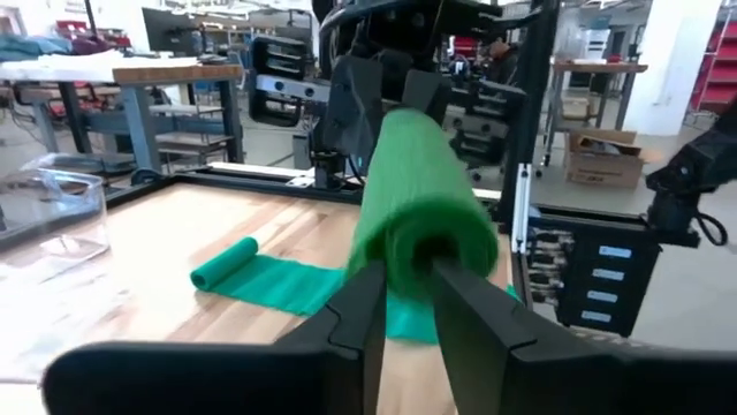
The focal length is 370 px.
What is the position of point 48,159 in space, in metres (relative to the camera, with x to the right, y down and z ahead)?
(-1.944, -0.307, 2.227)

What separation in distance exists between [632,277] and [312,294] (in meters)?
0.536

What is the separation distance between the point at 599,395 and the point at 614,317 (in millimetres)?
754

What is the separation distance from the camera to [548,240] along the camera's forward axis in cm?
66.8

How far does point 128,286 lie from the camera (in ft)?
1.554

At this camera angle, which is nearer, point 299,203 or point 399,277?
point 399,277

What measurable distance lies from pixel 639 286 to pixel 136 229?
0.857 meters

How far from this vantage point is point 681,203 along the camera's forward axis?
0.578 metres

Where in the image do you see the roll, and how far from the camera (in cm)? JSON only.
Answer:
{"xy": [415, 183], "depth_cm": 11.4}

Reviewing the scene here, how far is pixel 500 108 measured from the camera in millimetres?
256

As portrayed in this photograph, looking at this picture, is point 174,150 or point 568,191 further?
point 568,191

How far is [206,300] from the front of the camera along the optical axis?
0.451 metres

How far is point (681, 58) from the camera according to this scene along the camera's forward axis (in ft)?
13.802

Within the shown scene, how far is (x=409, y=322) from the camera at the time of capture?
41.7 cm

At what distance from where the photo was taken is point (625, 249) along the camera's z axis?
24.13 inches

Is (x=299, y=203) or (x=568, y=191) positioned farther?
(x=568, y=191)

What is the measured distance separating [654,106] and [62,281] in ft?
18.514

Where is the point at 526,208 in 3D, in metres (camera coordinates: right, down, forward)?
(0.252, -0.004, 0.601)
